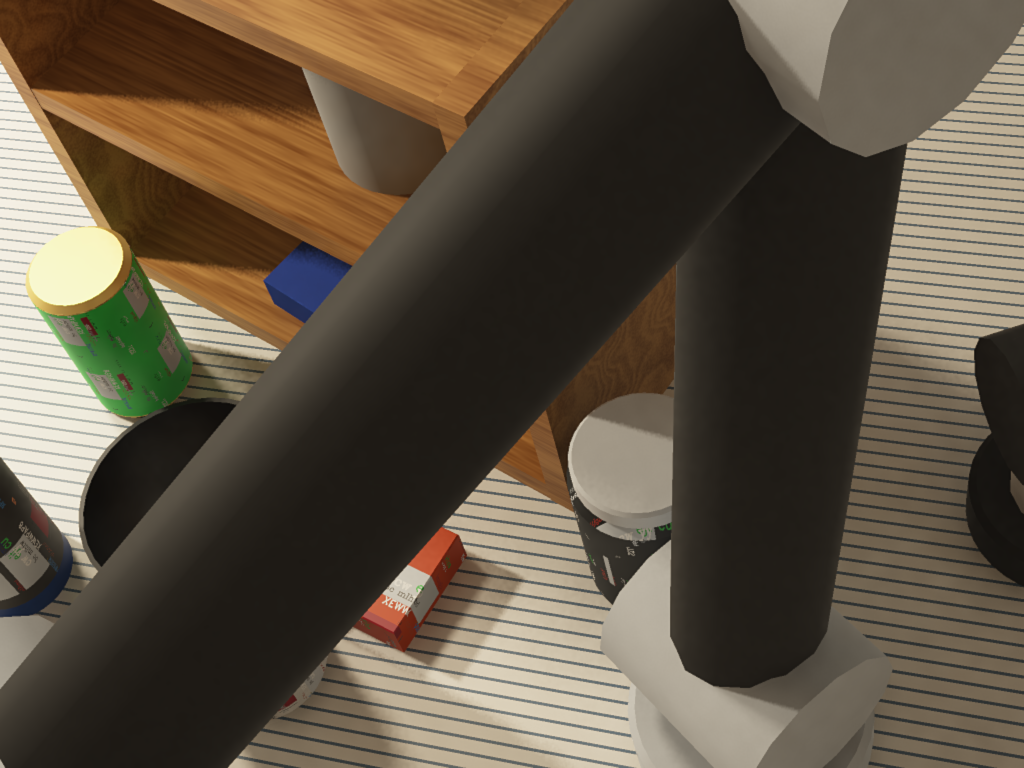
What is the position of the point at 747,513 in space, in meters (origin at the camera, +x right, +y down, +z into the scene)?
(0.093, 0.051, 0.668)

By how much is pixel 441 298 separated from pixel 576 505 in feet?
1.348

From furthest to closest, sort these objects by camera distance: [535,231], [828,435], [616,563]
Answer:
[616,563]
[828,435]
[535,231]

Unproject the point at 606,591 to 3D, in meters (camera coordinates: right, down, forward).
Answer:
(0.053, 0.116, 0.944)

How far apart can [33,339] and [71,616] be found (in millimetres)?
638

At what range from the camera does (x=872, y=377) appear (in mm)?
1014

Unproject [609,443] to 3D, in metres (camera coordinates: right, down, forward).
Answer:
(0.051, 0.031, 0.877)

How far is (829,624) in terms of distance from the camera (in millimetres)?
795

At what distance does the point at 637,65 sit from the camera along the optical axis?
0.466 meters

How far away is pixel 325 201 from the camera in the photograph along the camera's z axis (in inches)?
36.21

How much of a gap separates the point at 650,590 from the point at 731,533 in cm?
13.8

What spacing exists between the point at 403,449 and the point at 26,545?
0.551 meters

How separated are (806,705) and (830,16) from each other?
0.414m

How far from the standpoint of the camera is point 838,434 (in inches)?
25.15

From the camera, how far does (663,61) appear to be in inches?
18.29

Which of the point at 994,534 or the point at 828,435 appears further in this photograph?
the point at 994,534

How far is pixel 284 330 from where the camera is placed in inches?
42.75

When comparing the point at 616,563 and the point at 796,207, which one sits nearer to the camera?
the point at 796,207

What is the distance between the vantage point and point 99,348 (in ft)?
3.344

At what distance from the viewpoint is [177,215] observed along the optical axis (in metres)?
1.156

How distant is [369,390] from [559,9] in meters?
0.303

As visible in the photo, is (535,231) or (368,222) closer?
(535,231)

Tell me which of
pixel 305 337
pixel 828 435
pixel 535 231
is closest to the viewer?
pixel 535 231
